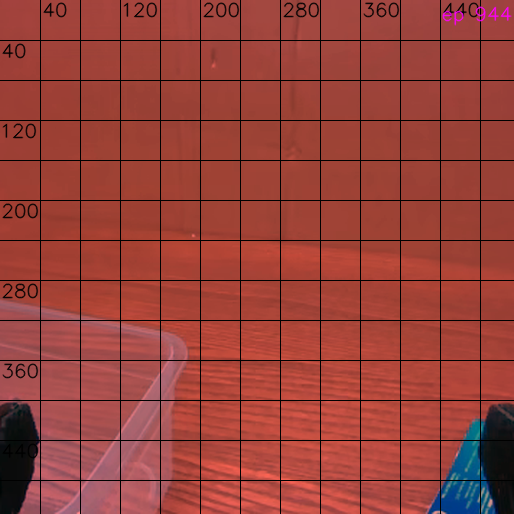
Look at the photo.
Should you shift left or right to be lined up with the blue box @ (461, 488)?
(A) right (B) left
(A) right
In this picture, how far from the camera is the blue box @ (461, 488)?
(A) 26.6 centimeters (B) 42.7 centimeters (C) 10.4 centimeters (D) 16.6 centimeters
(A) 26.6 centimeters
